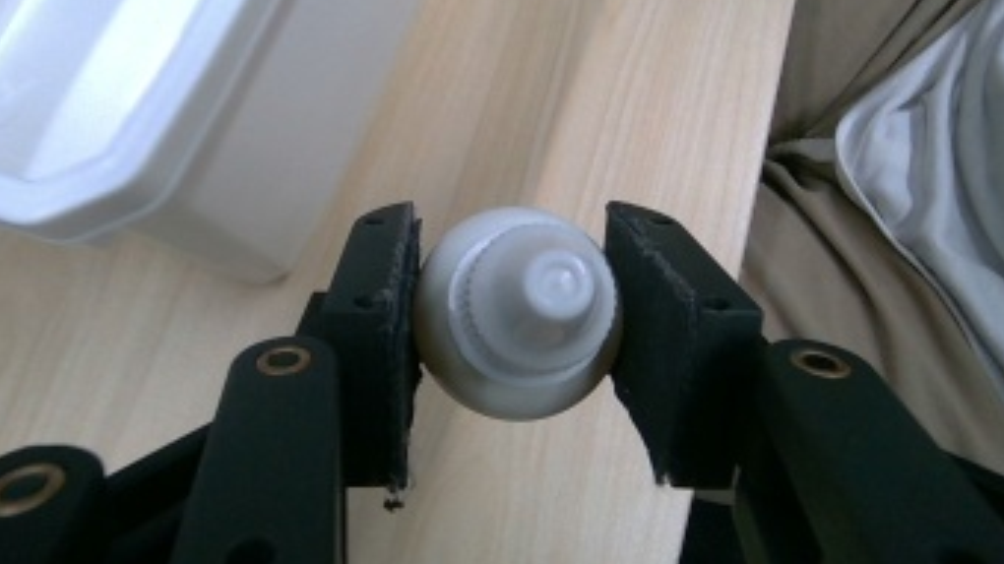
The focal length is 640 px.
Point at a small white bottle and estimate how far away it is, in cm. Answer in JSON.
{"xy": [515, 314], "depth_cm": 8.1}
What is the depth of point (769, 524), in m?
0.068
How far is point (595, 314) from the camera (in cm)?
8.5
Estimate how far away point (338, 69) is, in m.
0.214
